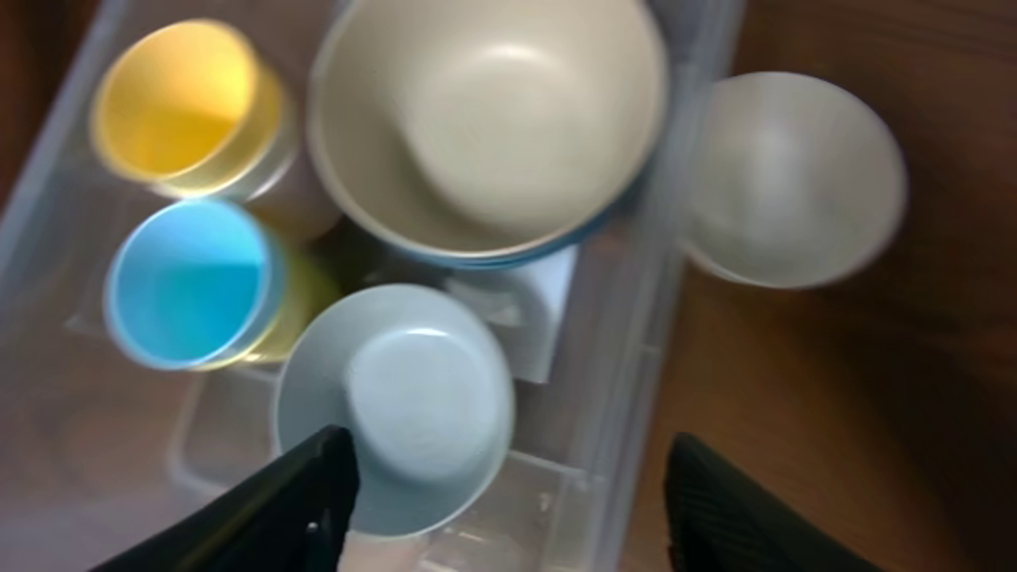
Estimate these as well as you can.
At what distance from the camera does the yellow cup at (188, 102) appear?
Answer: 10 in.
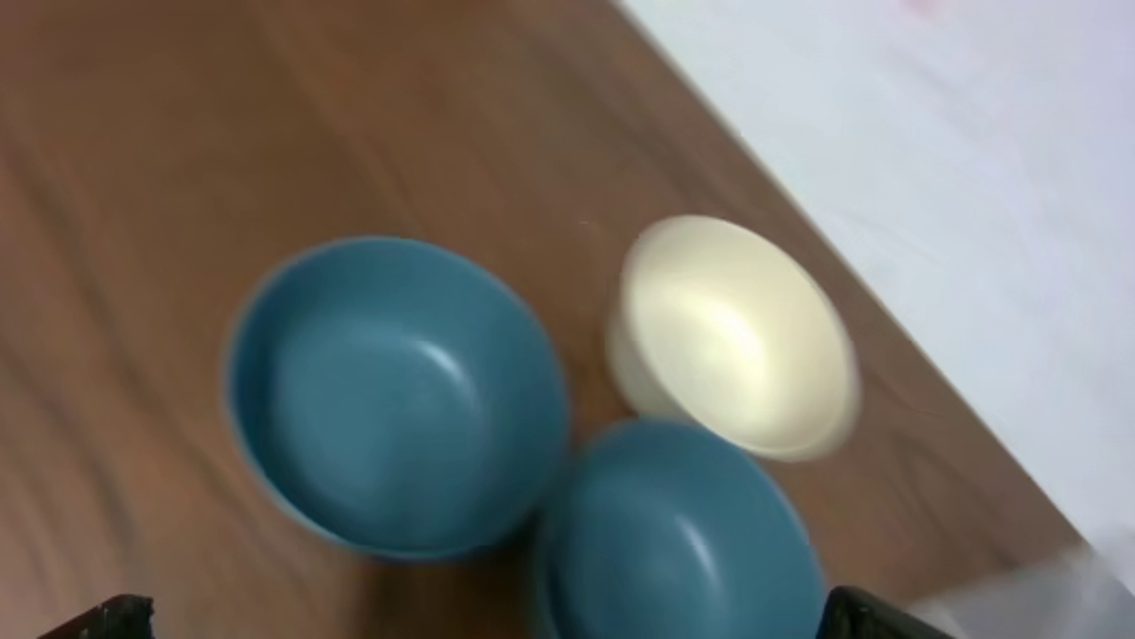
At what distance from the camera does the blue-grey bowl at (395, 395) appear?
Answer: 16 in.
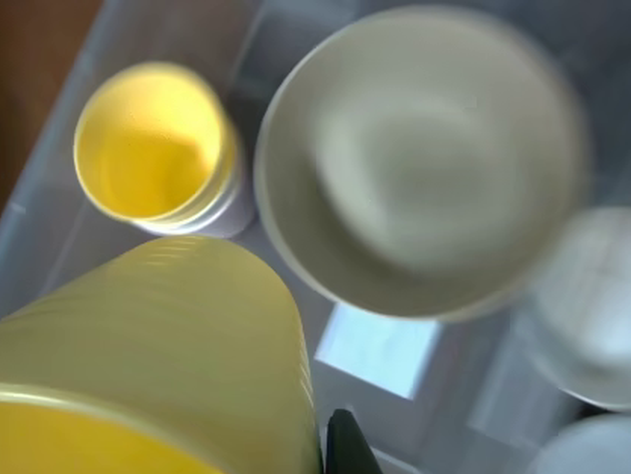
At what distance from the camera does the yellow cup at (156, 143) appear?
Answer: 11 in.
